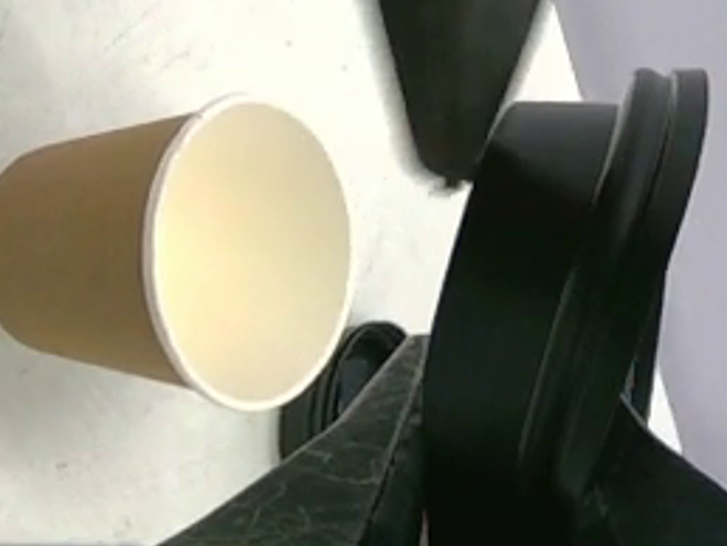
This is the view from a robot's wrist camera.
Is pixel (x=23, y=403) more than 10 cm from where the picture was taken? yes
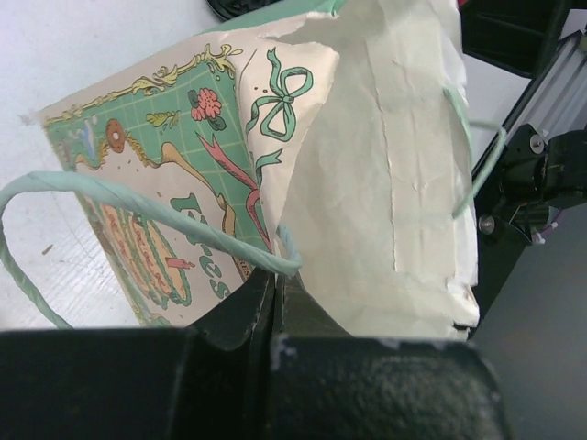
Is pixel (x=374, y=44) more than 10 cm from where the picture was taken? yes
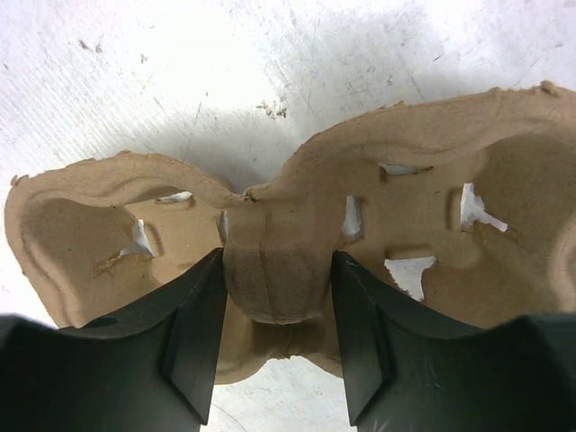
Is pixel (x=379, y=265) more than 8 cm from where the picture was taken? yes
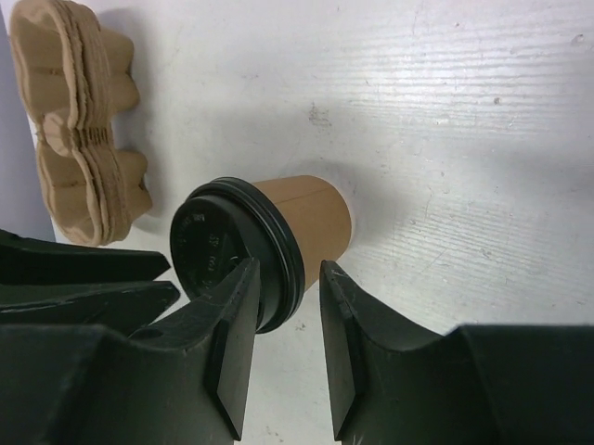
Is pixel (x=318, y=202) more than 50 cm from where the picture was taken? no
